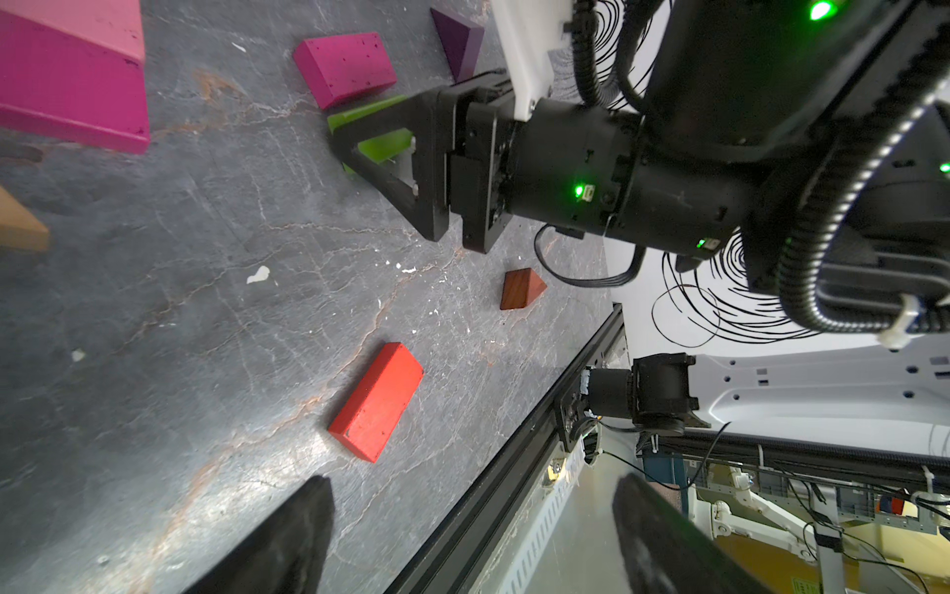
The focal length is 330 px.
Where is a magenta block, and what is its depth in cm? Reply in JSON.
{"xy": [344, 65], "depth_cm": 19.2}
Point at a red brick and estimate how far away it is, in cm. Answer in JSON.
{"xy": [367, 419], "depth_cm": 18.5}
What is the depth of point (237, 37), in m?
0.162
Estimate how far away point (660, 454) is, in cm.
71.9
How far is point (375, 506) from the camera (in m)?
0.202
